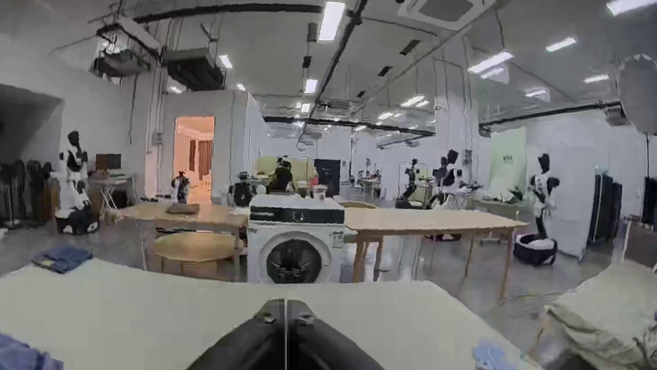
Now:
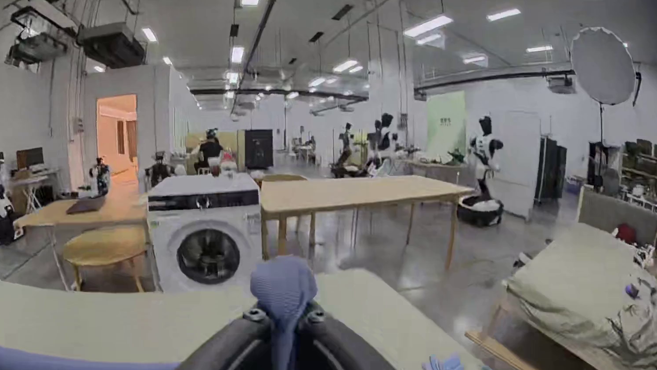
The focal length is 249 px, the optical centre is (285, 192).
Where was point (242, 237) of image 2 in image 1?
[327, 250]
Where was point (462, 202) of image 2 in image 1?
[519, 240]
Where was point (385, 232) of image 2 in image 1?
[445, 264]
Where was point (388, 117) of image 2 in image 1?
[454, 154]
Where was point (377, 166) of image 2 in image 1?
[441, 202]
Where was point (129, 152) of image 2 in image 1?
[199, 170]
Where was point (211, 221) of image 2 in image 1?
[302, 233]
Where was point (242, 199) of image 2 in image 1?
[330, 217]
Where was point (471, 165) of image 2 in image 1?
[529, 203]
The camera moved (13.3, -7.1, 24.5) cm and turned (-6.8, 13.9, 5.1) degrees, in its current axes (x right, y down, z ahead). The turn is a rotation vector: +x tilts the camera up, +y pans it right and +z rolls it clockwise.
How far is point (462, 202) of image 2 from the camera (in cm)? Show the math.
In image 1: (519, 240)
Lens distortion: too large to triangulate
Depth by eye ~ 309.2 cm
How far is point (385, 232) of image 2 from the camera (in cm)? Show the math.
In image 1: (445, 264)
Lens distortion: too large to triangulate
Depth by eye ~ 288.7 cm
